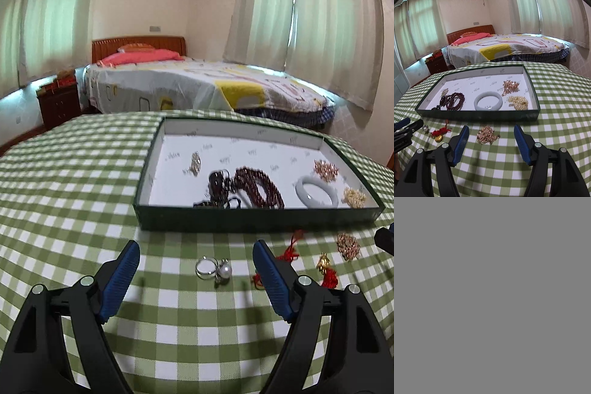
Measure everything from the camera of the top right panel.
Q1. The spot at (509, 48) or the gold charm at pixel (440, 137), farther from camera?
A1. spot at (509, 48)

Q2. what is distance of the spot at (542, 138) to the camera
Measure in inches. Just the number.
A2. 5.4

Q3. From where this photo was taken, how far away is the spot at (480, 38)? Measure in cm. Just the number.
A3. 179.7

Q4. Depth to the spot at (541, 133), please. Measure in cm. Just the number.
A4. 14.6

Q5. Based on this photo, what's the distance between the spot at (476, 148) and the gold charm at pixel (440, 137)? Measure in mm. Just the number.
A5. 86

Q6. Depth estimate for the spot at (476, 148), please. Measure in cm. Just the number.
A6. 14.5

